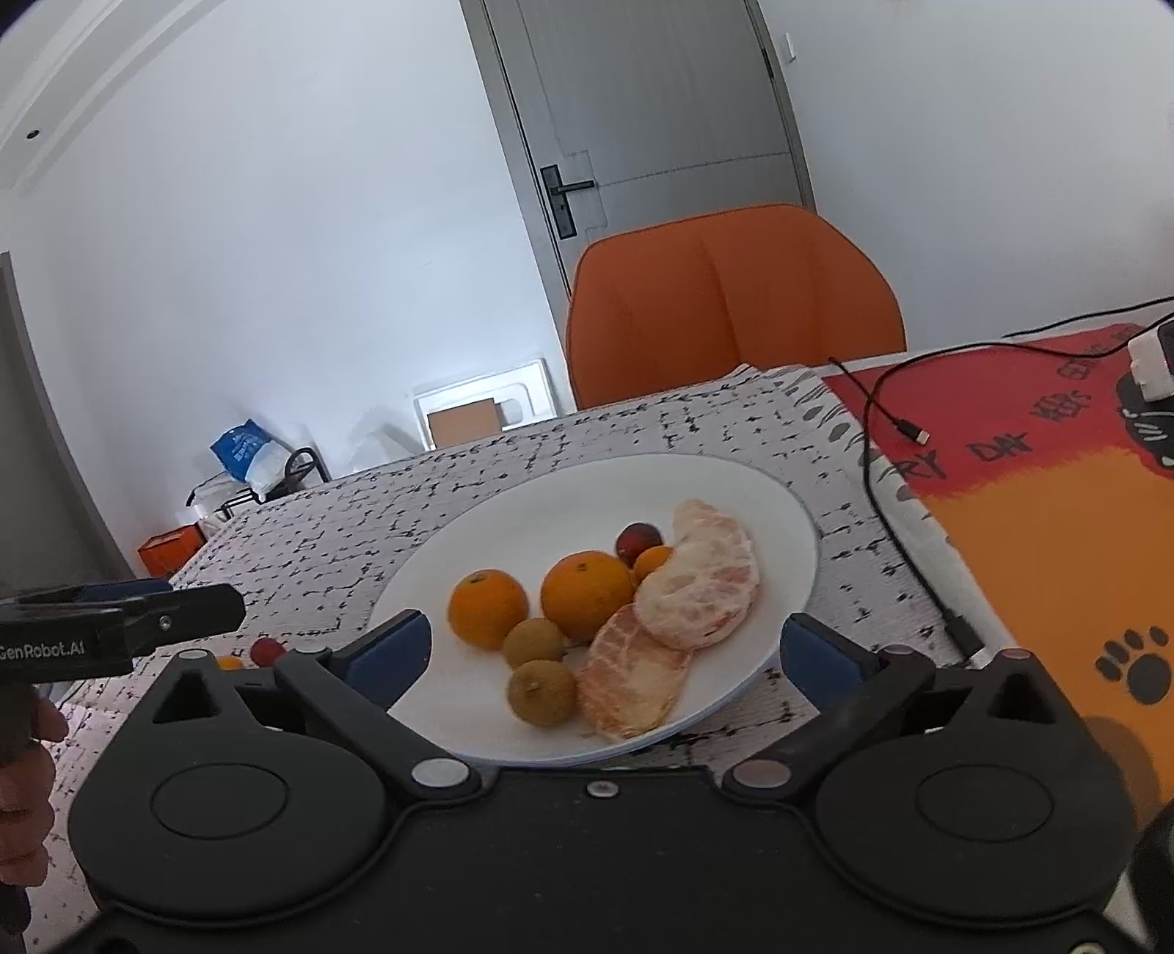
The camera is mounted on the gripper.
If the peeled pink pomelo segment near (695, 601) is tapped gently on its right side as the camera sees it, so it shifts a bit, are the orange fruit near (486, 604) and the peeled pink pomelo segment further apart or closer together afterwards? Answer: Closer together.
With x set to the peeled pink pomelo segment's center column, would img[:, x:] contain the orange fruit near (486, 604)'s center? Answer: No.
